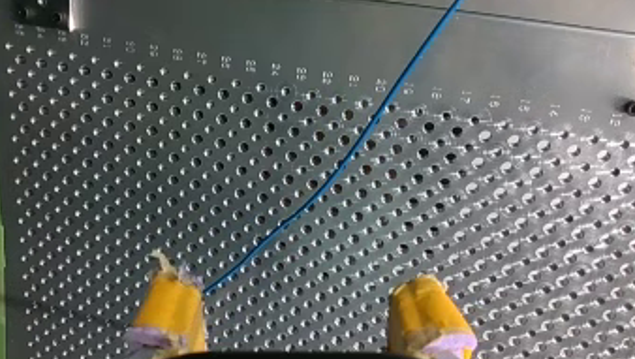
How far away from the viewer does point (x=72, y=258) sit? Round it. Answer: 53 centimeters
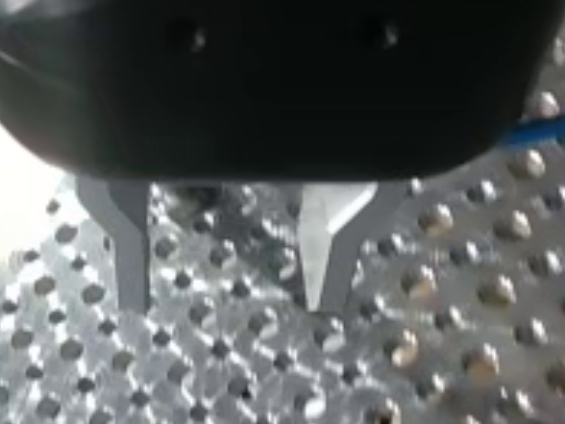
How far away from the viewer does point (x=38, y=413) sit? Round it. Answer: 26 centimeters
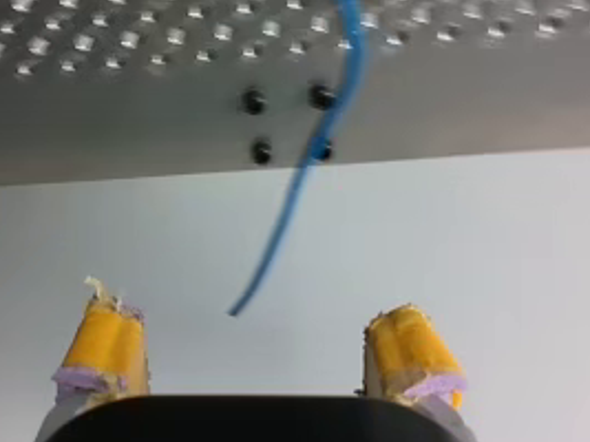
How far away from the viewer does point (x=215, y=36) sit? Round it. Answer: 28 centimeters
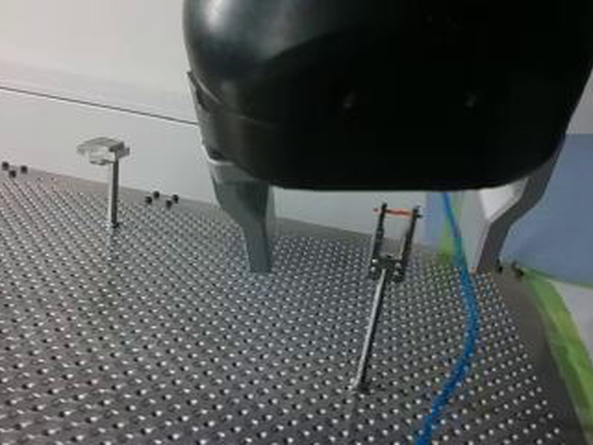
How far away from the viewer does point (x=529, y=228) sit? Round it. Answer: 105 centimeters
